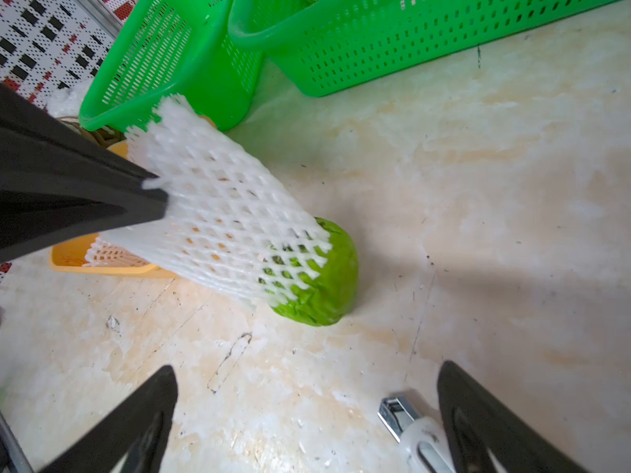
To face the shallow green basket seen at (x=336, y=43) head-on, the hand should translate three centimetres right and twelve centimetres up.
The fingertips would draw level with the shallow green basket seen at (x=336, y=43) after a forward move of twenty-two centimetres.
